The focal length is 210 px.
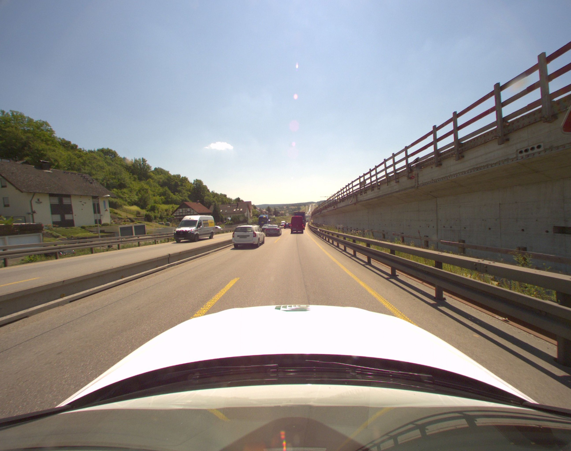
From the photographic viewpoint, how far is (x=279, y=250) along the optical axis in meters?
12.7

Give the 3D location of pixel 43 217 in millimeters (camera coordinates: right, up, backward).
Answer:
(-37614, 951, -32721)

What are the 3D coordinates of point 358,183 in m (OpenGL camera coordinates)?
(6.33, 3.64, -19.52)

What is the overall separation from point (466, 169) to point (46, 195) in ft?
167

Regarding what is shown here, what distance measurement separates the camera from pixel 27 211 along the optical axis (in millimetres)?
31188

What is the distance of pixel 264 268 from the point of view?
24.4ft

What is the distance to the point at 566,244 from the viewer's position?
5785mm

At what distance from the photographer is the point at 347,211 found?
28051mm

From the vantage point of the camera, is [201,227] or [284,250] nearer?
[284,250]

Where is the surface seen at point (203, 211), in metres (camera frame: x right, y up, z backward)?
(-30.99, 4.67, -76.53)

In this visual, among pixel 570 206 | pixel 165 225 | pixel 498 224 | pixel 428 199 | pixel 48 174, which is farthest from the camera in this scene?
pixel 165 225

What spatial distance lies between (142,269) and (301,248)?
28.8ft

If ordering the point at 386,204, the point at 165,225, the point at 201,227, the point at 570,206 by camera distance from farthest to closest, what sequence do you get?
the point at 165,225, the point at 201,227, the point at 386,204, the point at 570,206

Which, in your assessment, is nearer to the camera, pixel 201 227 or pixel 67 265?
pixel 67 265

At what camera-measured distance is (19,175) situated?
32.0m

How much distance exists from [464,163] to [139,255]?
51.9 feet

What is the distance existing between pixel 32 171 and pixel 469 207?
56099 mm

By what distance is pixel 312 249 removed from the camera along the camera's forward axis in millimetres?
12955

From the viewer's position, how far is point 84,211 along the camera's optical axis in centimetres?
3854

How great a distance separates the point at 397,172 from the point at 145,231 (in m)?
45.4

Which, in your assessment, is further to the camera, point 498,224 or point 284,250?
point 284,250

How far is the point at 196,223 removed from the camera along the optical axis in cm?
2257

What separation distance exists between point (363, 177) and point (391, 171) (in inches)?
188
